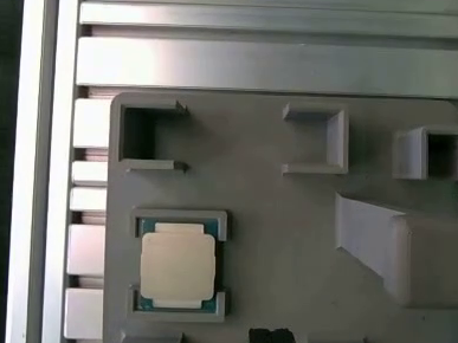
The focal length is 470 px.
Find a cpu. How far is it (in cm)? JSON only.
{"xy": [178, 265], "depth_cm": 27.1}
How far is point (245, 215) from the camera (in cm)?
28.8
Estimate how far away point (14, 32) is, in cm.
116.2
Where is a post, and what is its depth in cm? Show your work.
Pixel: (414, 256)
Edge pixels: (397, 301), (415, 213)
Apparent size = √((415 - 397)² + (301 - 213)²) = 90 px
Actual size ≈ 2.9 cm
Depth = focal length × actual size / apparent size = 470 × 2.9 / 90 = 15.1 cm
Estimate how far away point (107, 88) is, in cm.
30.0
